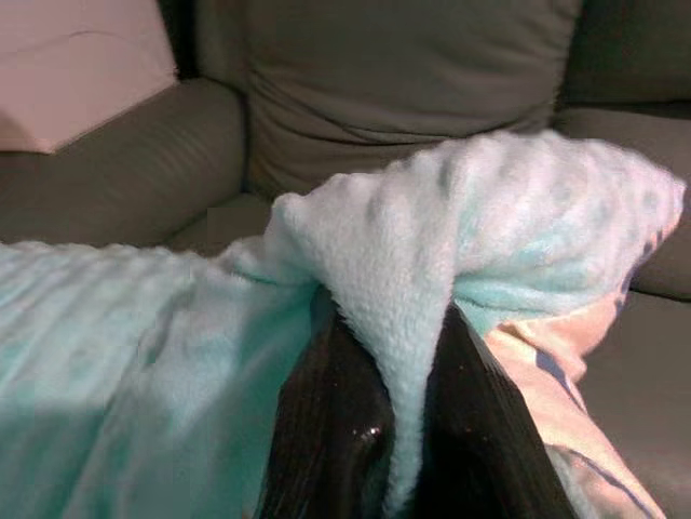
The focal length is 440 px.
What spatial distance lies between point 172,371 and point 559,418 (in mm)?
95

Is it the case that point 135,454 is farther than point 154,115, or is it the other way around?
point 154,115

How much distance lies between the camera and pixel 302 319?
106mm

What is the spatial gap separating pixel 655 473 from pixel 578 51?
0.517 meters

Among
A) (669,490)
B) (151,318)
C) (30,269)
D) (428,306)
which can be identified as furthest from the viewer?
(669,490)

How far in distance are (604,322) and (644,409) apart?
0.468 m

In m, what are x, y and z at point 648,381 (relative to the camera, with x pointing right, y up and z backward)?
(0.350, -0.142, -0.515)

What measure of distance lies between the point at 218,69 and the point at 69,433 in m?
0.914

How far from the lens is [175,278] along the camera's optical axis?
6.46 inches

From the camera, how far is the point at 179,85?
90.8 centimetres

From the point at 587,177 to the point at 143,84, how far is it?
36.34 inches

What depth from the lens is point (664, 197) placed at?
139 millimetres

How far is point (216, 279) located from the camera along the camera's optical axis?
12.8 centimetres

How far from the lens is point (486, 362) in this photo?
0.218 ft

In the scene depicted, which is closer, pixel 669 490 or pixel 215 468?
pixel 215 468

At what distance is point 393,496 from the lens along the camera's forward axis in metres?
0.064

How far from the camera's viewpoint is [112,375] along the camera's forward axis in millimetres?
128

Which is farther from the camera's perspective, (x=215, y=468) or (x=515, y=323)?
(x=515, y=323)

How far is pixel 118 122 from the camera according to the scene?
2.627 feet

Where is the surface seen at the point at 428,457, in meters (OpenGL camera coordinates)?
(0.012, -0.028, -0.063)

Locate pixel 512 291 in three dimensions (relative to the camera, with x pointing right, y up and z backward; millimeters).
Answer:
(40, -8, -108)

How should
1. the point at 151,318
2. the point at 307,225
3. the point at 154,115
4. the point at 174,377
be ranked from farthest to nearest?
the point at 154,115
the point at 151,318
the point at 174,377
the point at 307,225

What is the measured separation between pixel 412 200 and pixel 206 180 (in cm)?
80.5
